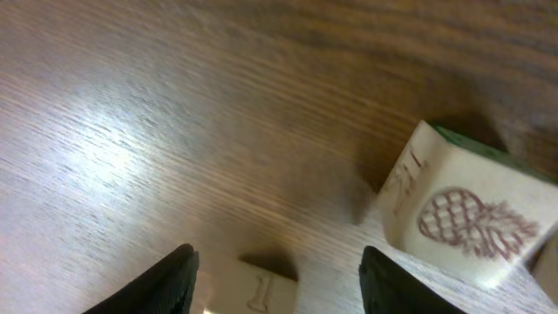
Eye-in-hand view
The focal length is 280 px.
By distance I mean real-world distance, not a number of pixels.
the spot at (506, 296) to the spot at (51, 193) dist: 202 mm
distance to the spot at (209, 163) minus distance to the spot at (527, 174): 52 mm
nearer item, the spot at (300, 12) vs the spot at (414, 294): the spot at (414, 294)
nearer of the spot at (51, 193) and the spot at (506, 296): the spot at (506, 296)
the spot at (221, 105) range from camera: 105 mm
